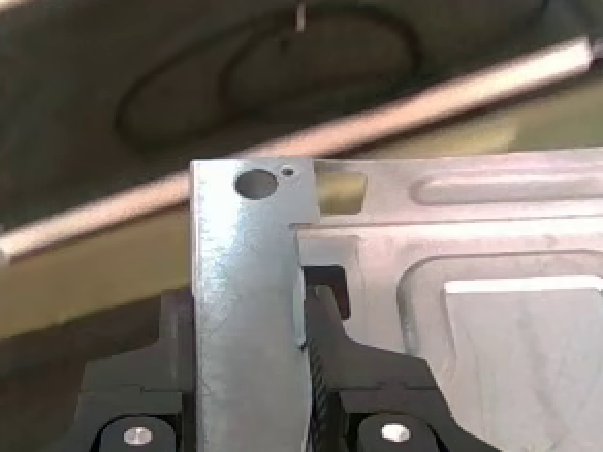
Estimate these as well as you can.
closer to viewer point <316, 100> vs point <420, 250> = Point <420, 250>.
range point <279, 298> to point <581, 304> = 0.074m.
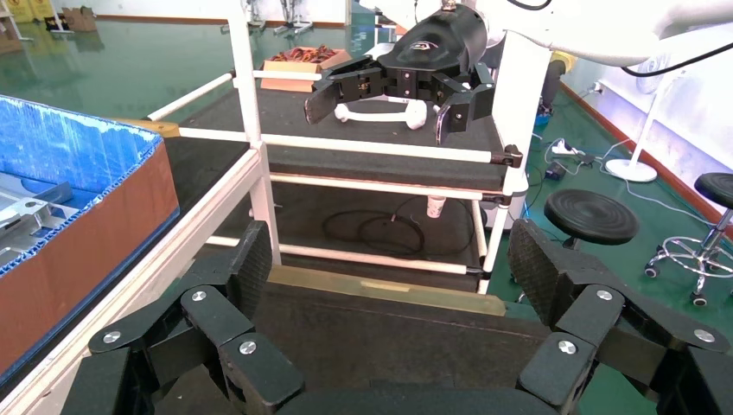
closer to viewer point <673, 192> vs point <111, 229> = Point <111, 229>.
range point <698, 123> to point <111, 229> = 2.944m.
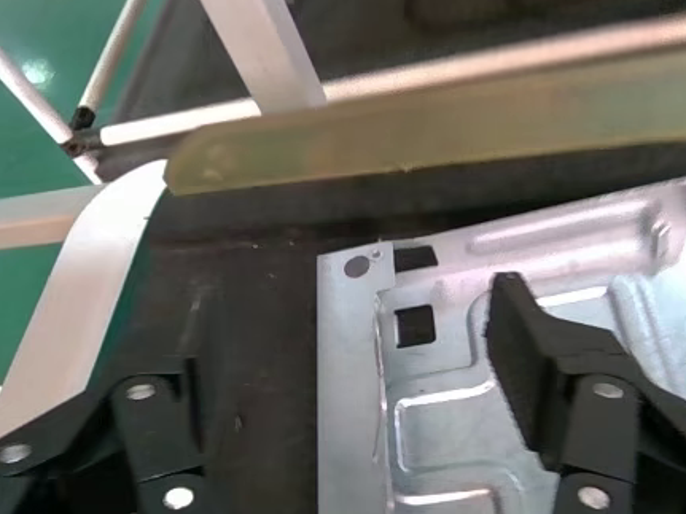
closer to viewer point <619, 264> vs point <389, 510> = Point <389, 510>.
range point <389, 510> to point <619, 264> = 0.101m.
